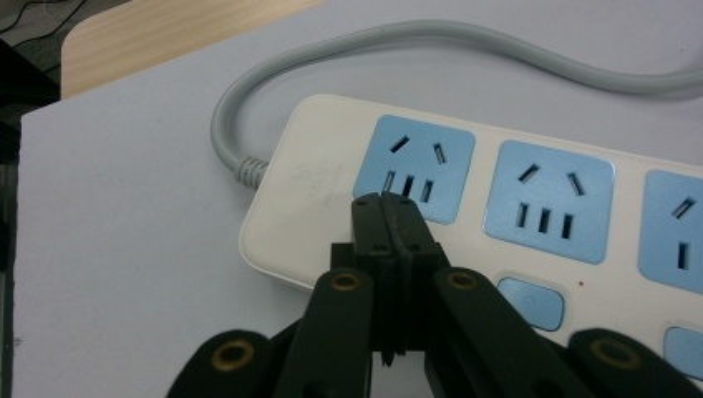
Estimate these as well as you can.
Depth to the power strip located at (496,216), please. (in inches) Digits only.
4.3
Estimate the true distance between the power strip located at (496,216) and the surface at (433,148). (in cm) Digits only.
3.0
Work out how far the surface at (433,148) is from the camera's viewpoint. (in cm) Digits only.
12.1
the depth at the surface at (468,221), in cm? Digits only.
11.0
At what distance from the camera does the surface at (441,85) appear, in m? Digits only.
0.165
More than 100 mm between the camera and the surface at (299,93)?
yes
